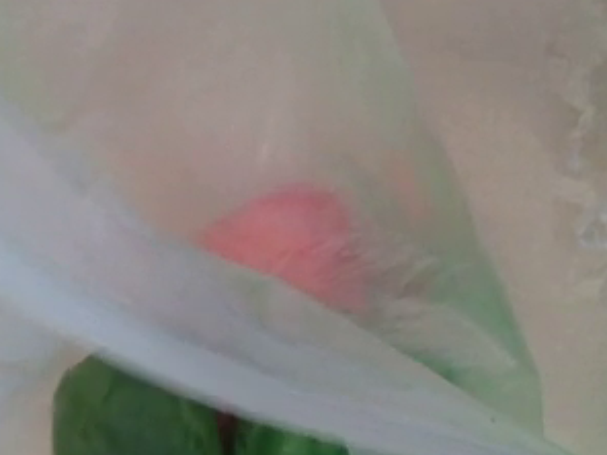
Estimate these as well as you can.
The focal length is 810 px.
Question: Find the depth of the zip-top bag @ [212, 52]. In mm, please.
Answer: ~416 mm.

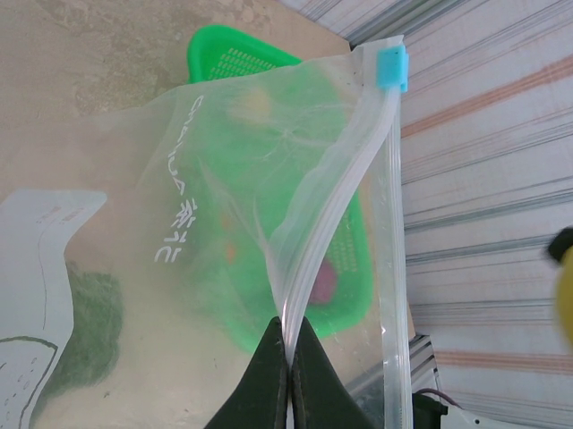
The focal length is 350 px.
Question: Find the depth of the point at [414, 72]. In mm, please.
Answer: ~804 mm.

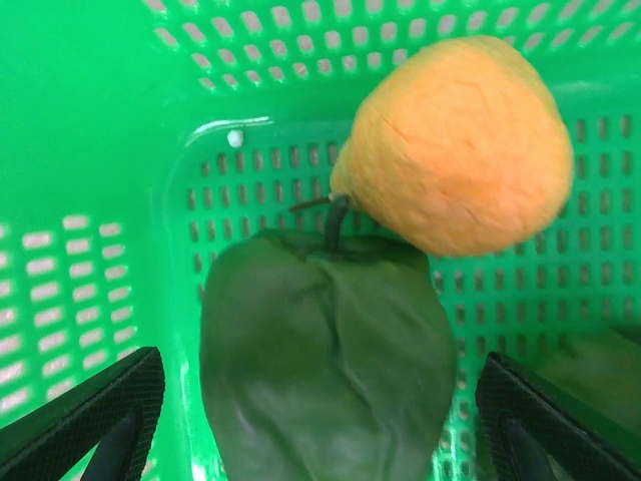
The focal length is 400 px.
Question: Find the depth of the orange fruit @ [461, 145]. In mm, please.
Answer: ~77 mm.

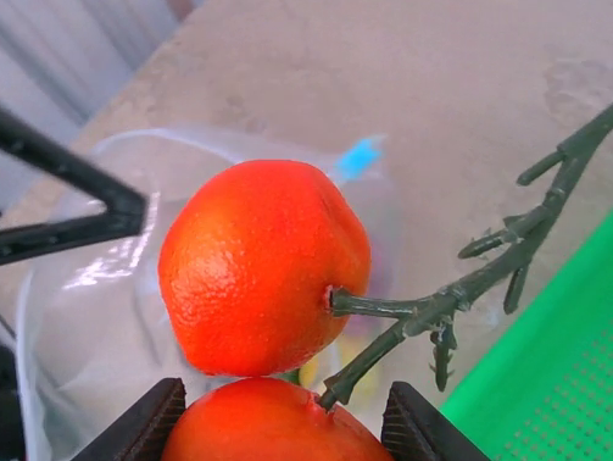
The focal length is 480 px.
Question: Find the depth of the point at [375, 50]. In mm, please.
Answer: ~566 mm.

